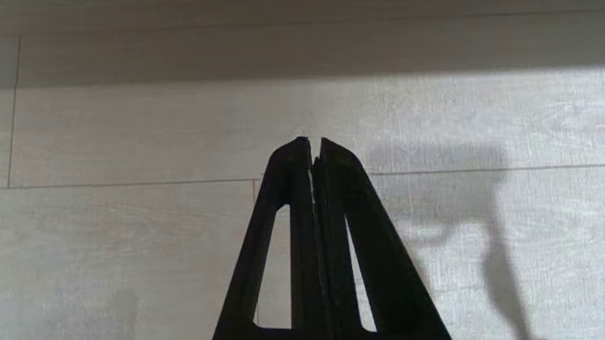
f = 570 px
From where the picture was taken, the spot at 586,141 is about 687 millimeters away.
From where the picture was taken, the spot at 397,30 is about 712 millimeters away.
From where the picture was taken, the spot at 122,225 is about 640 millimeters away.
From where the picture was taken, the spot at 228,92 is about 685 millimeters away.
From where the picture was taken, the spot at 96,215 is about 641 millimeters away.
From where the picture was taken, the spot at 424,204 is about 662 millimeters away.
